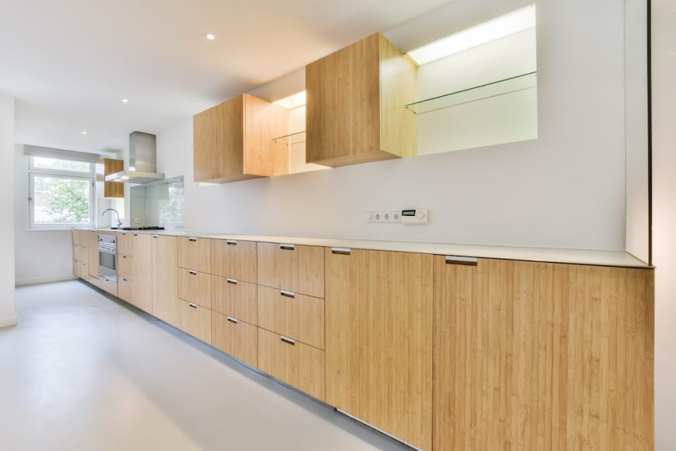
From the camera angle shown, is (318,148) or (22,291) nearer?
(318,148)

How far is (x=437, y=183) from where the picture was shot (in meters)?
1.91

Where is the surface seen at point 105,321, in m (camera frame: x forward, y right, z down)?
(3.46, -2.70, 1.12)

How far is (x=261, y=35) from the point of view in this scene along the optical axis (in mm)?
2207

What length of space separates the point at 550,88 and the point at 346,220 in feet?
4.89

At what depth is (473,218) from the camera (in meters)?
1.78

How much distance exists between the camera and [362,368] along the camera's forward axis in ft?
5.33

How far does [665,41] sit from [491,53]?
90cm

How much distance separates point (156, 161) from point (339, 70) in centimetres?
399

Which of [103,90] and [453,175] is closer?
[453,175]

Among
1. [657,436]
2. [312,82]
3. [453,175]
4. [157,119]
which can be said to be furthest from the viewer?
[157,119]

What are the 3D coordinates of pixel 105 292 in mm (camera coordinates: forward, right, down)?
(4855, -3783, 1087)

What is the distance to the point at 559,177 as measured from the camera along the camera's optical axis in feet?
4.99

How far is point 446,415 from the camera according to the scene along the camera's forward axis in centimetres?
135

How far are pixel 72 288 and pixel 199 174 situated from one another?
404cm

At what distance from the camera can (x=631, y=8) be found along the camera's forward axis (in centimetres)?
129

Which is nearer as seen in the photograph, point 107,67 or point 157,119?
point 107,67

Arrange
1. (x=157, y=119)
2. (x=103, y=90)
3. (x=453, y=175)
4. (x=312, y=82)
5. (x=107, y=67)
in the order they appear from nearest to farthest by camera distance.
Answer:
1. (x=453, y=175)
2. (x=312, y=82)
3. (x=107, y=67)
4. (x=103, y=90)
5. (x=157, y=119)

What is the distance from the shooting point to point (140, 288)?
144 inches

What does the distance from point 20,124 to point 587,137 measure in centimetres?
639

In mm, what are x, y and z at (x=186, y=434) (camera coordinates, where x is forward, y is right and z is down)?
(1625, -827, 1142)

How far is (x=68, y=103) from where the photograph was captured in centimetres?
347

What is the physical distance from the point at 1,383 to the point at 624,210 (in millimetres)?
3996
